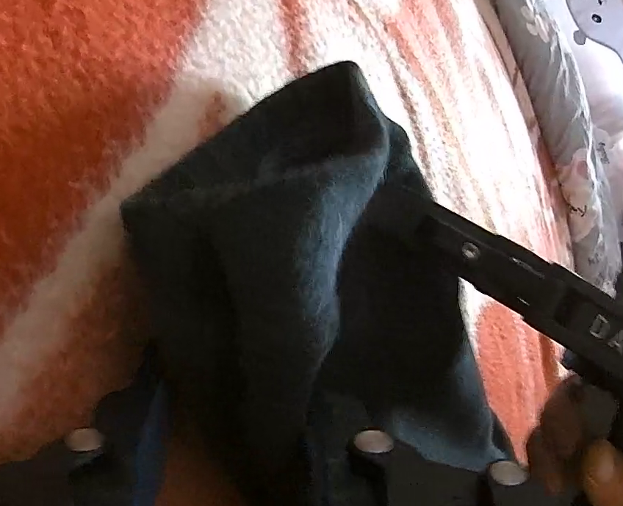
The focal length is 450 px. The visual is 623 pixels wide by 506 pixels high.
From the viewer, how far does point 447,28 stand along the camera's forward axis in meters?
0.469

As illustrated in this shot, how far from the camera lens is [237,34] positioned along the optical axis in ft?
0.549

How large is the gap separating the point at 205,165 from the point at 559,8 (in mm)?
1710

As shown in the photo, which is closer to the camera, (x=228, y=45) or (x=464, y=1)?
(x=228, y=45)

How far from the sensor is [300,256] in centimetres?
9.5

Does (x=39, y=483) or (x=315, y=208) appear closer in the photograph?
(x=39, y=483)

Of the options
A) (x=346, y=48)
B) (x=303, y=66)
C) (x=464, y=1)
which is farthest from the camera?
(x=464, y=1)

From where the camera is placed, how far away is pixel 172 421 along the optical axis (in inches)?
4.11

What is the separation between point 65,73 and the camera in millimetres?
100

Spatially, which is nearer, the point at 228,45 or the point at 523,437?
the point at 228,45

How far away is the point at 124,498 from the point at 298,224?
0.064m

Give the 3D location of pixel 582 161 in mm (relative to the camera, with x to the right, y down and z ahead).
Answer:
(660, -206, 936)

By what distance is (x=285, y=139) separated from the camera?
141mm

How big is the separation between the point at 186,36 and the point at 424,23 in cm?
33.5

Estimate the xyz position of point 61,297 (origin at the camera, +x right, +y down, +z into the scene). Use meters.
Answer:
(-0.056, 0.011, 0.092)

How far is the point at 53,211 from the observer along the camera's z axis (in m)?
0.093

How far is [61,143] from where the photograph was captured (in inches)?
3.84

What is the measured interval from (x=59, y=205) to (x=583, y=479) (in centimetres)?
23.5

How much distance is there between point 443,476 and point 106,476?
0.196ft

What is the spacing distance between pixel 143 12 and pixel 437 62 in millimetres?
335

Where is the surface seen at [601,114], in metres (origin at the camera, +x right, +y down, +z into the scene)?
(1.146, -0.508, 1.437)

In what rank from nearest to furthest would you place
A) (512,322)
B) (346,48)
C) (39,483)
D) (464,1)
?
(39,483) < (346,48) < (512,322) < (464,1)

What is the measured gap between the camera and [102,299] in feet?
0.330
